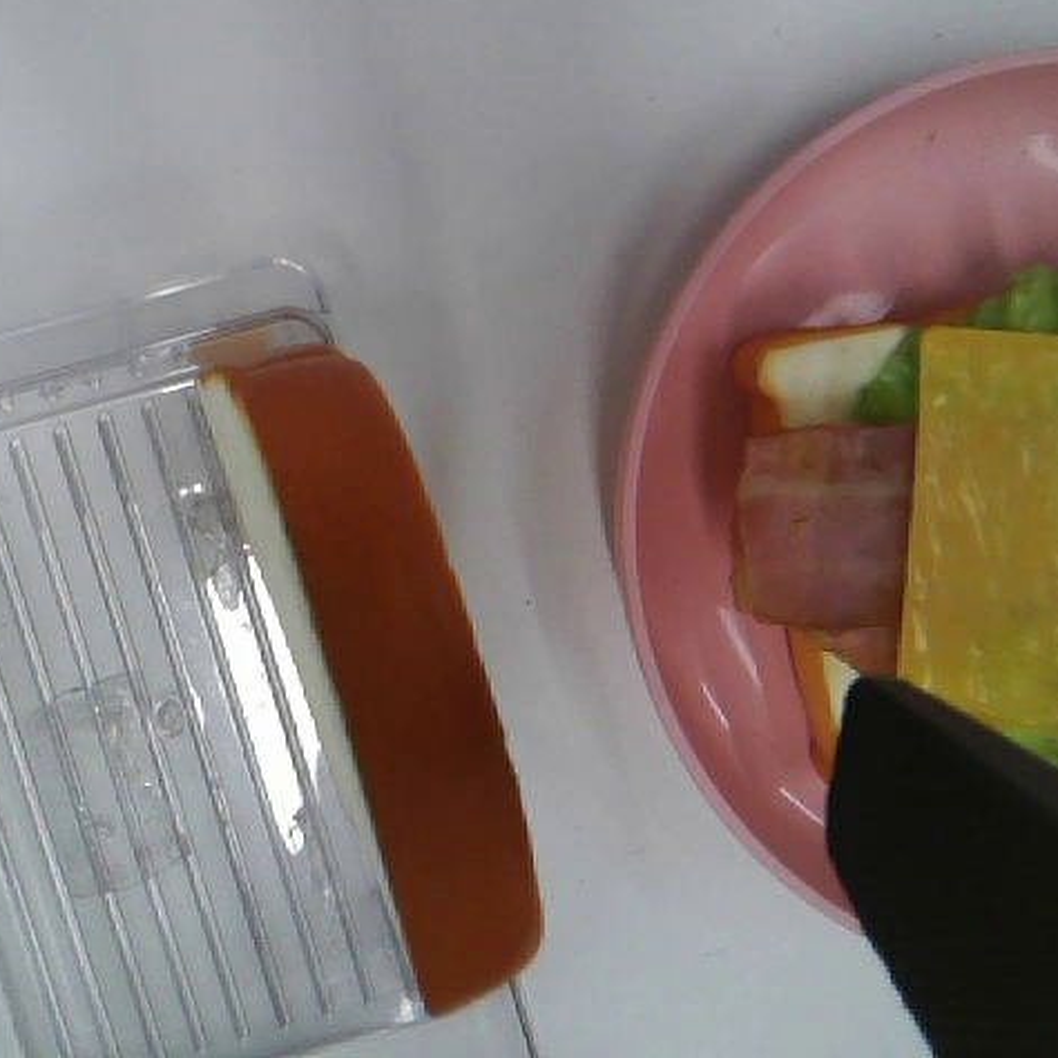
Question: Does the right half of the photo contain less or more of the yellow cheese than the left half?
Answer: More.

Question: Would it be wrong to say the bacon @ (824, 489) is in the left half of the picture?
Answer: Yes.

Question: Suppose the robot picks up the bacon, then the yellow cheese. Which way does its hand move between the picks, right or left?
Answer: Right.

